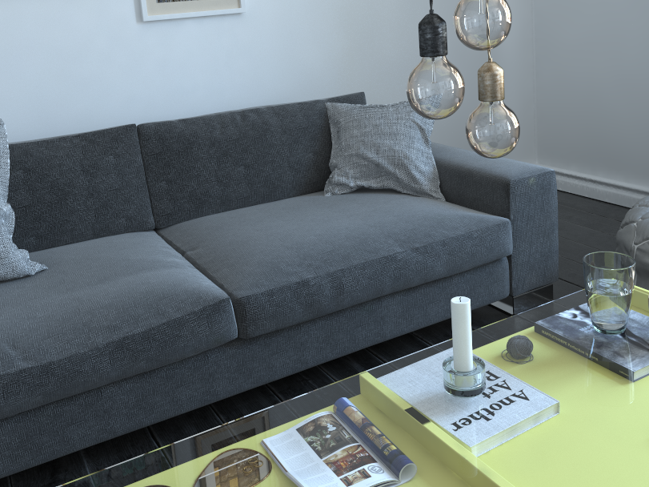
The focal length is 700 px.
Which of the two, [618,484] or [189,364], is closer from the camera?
[189,364]

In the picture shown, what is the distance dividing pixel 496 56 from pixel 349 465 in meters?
8.97

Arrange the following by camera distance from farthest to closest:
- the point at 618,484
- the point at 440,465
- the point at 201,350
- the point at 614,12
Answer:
the point at 440,465 → the point at 618,484 → the point at 614,12 → the point at 201,350

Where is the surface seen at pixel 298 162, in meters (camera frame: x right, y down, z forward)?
(-0.10, -0.31, 2.67)

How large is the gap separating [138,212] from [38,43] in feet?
2.47

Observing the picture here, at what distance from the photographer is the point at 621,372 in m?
10.7

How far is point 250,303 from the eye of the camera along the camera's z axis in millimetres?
1880

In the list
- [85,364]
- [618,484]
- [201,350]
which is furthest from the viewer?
[618,484]

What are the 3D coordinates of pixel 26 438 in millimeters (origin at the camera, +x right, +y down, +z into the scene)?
(-681, 439, 1718)

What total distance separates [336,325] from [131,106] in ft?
4.28

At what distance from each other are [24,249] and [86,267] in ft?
1.10

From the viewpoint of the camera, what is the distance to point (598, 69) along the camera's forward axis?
11.0 ft

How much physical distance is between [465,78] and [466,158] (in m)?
1.12

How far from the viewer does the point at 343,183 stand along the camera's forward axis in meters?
2.61

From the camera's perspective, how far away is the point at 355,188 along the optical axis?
2637mm

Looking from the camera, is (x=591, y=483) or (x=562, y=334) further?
(x=562, y=334)

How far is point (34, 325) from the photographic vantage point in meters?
1.78

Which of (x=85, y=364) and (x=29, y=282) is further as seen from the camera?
(x=29, y=282)

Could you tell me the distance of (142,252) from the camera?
86.1 inches

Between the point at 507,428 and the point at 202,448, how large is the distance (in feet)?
16.0

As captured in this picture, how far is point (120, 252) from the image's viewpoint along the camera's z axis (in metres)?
2.19

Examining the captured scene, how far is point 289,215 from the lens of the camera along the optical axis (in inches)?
94.8

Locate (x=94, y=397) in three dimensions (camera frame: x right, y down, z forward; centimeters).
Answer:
(-55, 36, 177)
